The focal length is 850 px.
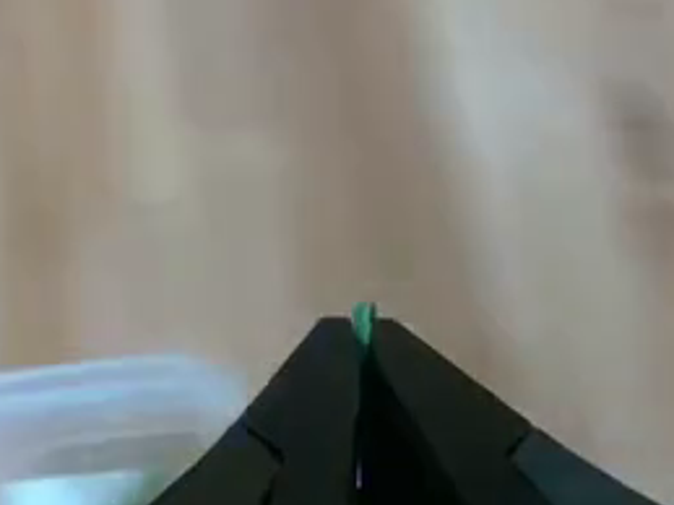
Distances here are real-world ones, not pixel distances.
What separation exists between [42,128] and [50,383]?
3.41 inches

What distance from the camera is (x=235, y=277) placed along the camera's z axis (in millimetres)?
264

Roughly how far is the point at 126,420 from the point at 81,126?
99 mm

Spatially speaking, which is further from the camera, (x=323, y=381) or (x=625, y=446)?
(x=625, y=446)

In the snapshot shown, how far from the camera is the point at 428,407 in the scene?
3.15 inches

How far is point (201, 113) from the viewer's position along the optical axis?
0.895 ft

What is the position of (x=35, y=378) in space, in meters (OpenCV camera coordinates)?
(-0.099, 0.041, 0.272)

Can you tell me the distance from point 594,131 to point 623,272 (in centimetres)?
4.1

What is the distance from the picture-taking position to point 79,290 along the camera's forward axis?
0.274m

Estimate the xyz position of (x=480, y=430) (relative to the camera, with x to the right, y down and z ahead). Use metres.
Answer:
(0.012, 0.015, 0.075)

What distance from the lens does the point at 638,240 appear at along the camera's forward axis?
24.1cm

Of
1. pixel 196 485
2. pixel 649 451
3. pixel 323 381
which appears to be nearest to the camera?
pixel 196 485

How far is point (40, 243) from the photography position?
0.279 metres

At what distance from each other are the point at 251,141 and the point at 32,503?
13.5 cm

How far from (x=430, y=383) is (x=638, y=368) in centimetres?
16.9

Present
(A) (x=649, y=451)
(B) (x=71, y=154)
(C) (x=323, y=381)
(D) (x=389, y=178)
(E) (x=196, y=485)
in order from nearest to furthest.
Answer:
(E) (x=196, y=485)
(C) (x=323, y=381)
(A) (x=649, y=451)
(D) (x=389, y=178)
(B) (x=71, y=154)

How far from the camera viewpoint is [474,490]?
65mm

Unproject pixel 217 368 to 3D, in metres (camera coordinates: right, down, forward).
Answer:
(-0.037, 0.036, 0.261)

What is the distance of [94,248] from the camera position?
0.901 ft

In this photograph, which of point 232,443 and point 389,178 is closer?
point 232,443

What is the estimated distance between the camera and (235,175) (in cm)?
26.8

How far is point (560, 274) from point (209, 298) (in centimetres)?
10.6

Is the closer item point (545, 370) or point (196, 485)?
point (196, 485)
